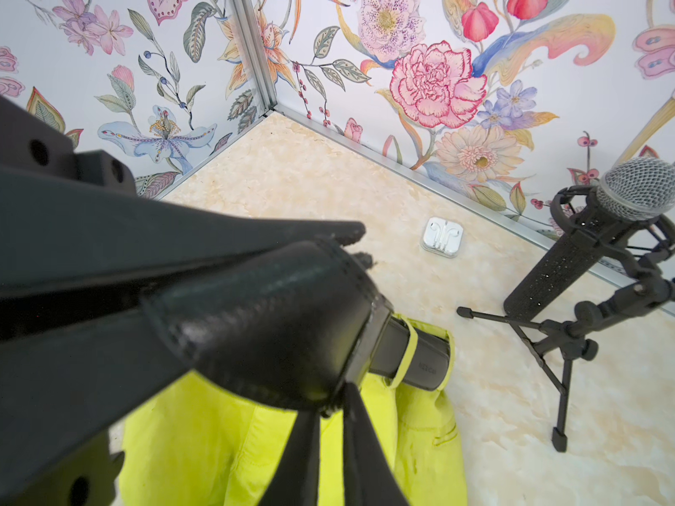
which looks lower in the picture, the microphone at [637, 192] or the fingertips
The fingertips.
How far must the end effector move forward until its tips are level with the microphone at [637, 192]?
About 6.6in.
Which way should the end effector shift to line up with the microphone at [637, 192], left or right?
Right.
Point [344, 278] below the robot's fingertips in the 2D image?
No.
